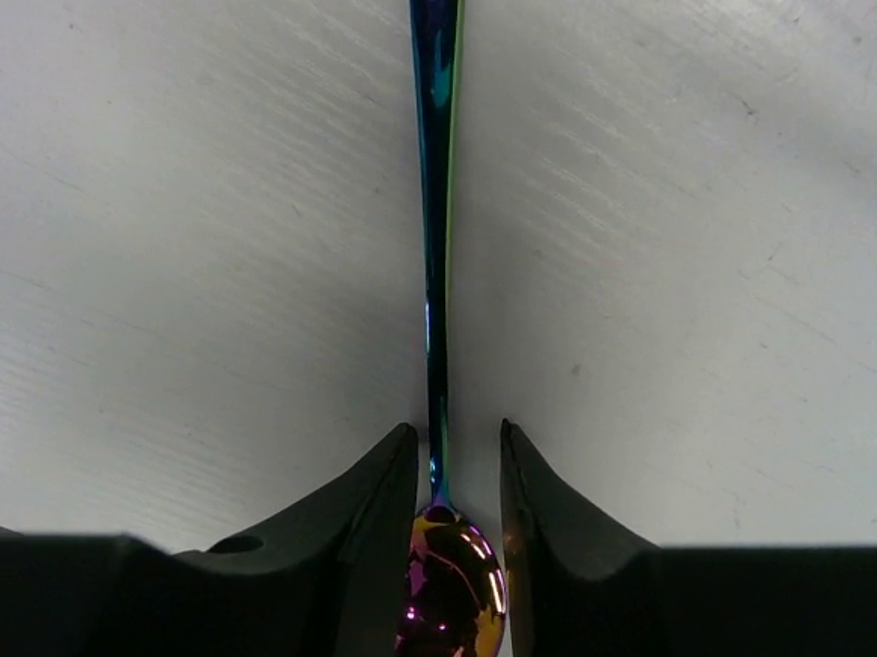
Input: How far from the tips of my gripper is the iridescent spoon? Give it in metres.
Output: 0.046 m
